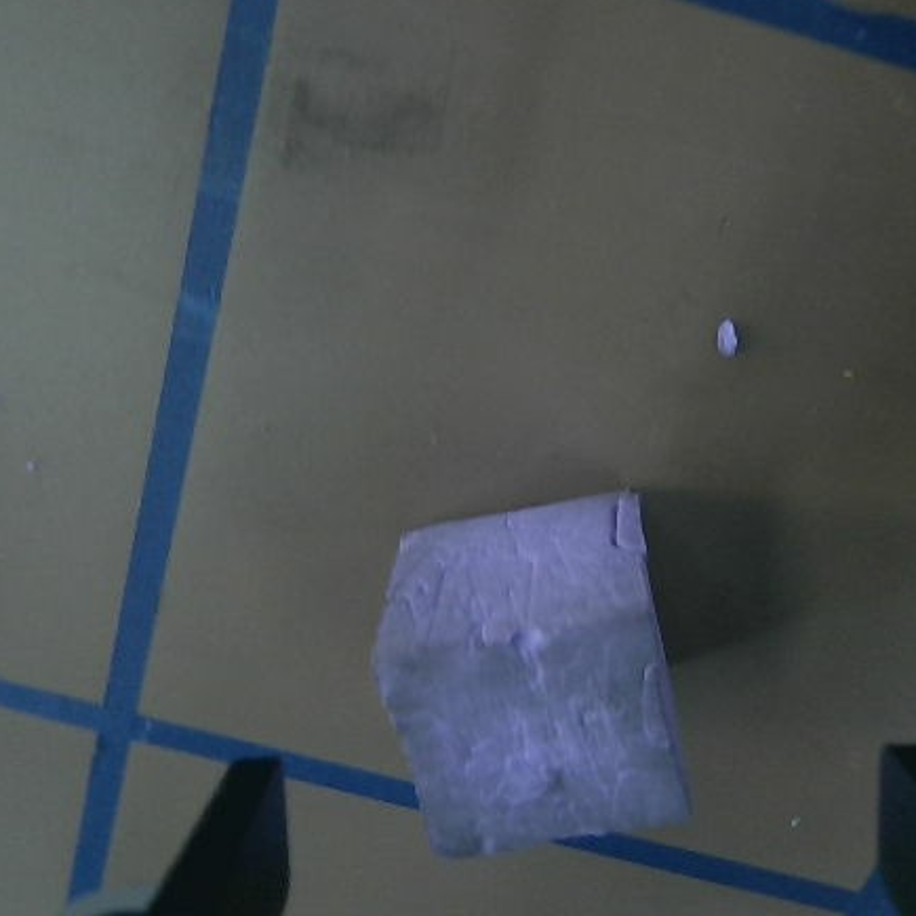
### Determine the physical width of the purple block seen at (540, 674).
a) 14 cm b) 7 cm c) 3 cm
b

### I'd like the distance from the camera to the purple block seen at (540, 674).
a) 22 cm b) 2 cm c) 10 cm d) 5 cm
a

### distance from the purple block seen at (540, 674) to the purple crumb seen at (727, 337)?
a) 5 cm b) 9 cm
b

